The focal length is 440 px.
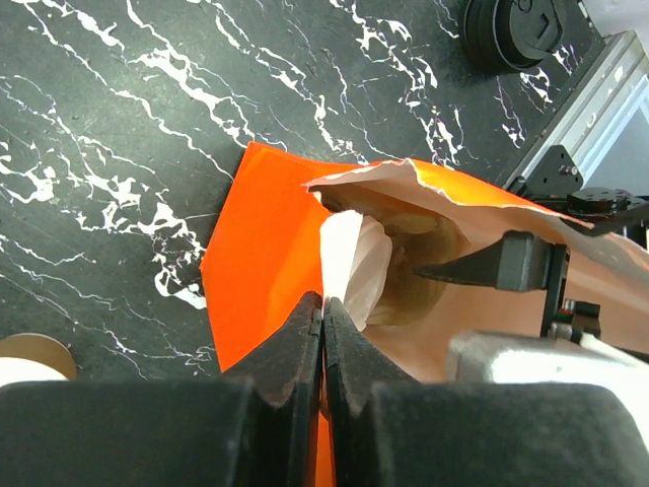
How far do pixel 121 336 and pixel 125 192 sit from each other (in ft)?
0.369

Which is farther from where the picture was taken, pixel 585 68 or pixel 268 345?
pixel 585 68

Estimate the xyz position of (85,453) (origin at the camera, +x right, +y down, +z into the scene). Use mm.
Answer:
(-16, 14, 30)

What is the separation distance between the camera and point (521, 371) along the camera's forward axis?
107 mm

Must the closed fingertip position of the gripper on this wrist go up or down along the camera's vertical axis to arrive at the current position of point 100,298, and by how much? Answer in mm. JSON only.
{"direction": "down", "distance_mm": 23}

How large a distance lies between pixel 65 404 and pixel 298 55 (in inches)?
15.25

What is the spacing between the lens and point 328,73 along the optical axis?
39.1 cm

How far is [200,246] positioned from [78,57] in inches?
6.33

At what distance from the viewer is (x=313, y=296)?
0.451 ft

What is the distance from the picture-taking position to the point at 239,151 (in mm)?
366

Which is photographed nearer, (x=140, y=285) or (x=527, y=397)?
(x=527, y=397)

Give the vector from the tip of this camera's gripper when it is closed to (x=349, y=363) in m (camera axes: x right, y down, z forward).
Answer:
(0.006, 0.004, -0.065)

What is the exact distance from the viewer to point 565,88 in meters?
0.522

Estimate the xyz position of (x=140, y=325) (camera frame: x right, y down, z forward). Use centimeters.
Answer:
(-14.7, 6.5, 34.9)

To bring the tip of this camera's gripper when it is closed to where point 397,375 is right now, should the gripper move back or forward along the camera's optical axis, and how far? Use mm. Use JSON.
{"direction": "back", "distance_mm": 69}

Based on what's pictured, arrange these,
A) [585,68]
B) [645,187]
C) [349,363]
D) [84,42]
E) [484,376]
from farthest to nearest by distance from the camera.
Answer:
[645,187] → [585,68] → [84,42] → [484,376] → [349,363]

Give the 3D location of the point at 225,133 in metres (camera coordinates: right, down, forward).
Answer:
(-0.081, -0.090, 0.360)

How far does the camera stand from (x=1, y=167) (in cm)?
29.9

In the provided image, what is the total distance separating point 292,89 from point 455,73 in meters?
0.182

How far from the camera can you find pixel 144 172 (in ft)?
1.108

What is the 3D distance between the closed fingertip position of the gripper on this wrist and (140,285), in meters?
0.244

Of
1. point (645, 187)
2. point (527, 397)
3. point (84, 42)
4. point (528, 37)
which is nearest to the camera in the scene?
point (527, 397)

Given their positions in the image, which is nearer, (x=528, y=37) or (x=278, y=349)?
(x=278, y=349)

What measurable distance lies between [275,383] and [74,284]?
0.309 meters

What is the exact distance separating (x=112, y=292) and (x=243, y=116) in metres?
0.175

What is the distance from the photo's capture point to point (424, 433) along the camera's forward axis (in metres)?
0.031

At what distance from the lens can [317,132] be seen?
39.4 cm
